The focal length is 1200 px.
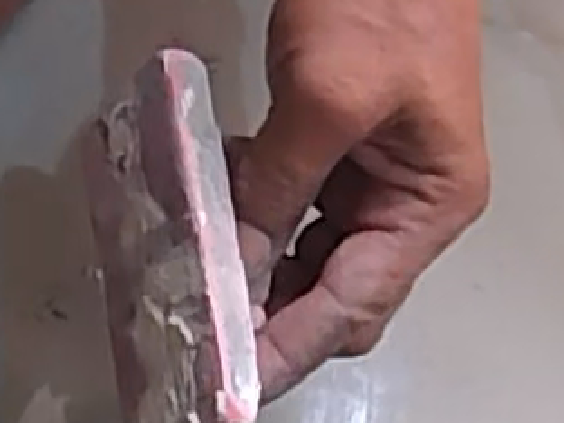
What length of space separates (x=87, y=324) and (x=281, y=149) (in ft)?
0.557

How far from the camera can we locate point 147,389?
35.2 cm

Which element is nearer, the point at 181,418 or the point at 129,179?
the point at 181,418

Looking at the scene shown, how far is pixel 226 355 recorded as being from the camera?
326mm

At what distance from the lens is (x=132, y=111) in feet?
1.243

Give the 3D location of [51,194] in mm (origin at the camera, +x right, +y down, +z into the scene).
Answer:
(-95, -7, 491)

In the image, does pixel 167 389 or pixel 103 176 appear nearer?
pixel 167 389

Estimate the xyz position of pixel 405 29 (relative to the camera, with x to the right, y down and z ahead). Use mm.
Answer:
(35, -51, 333)

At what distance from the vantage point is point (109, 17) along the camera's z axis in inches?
20.49

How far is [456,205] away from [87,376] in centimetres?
19.2

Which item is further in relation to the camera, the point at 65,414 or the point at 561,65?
the point at 561,65

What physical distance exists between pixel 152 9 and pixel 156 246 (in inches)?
7.36

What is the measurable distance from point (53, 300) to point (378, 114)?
200mm

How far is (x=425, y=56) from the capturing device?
336 millimetres

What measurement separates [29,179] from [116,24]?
0.080 metres

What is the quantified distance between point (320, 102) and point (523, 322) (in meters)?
0.207

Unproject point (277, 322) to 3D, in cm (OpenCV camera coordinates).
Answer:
(-0.1, 3.3, 35.4)

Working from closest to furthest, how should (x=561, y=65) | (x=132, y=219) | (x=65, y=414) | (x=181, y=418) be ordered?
1. (x=181, y=418)
2. (x=132, y=219)
3. (x=65, y=414)
4. (x=561, y=65)

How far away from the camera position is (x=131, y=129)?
378mm

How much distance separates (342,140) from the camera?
33.7 centimetres

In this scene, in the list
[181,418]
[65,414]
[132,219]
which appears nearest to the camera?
[181,418]

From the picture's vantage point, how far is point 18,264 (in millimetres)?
483

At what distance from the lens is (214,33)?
1.676 feet
